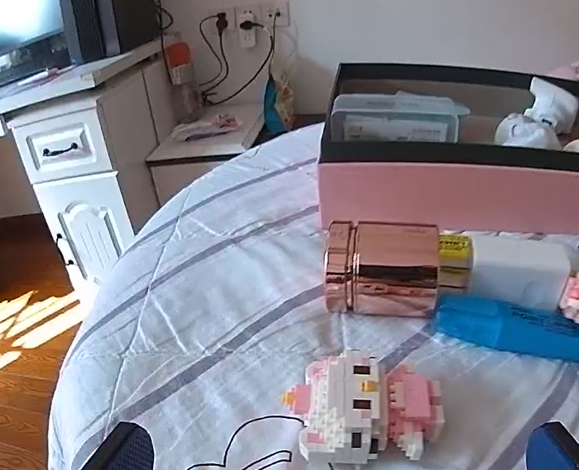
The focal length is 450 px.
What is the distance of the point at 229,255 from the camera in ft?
0.868

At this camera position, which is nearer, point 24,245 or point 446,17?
point 446,17

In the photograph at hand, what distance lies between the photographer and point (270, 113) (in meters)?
1.286

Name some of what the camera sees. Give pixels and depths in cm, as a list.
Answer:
- blue marker (523,331): 17.7 cm
- rose-gold cylinder (384,269): 19.3 cm
- white desk (54,137): 100.5 cm

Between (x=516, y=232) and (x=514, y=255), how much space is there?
0.088m

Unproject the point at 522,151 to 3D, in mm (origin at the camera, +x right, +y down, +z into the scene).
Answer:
(136, -53, 241)

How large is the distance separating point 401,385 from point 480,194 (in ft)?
0.498

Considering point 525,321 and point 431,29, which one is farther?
point 431,29

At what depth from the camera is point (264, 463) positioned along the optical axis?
0.492ft

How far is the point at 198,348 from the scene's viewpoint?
0.672 ft

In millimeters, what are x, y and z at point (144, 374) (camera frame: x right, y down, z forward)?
(-68, 62, 194)

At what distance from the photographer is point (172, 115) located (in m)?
1.337

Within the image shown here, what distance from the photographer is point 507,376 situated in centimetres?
17.1

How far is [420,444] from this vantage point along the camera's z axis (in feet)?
0.450

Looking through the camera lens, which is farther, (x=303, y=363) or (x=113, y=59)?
(x=113, y=59)

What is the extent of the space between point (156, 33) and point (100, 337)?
4.280ft

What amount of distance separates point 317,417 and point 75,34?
124.9cm

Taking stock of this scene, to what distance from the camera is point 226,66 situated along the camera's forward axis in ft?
4.550
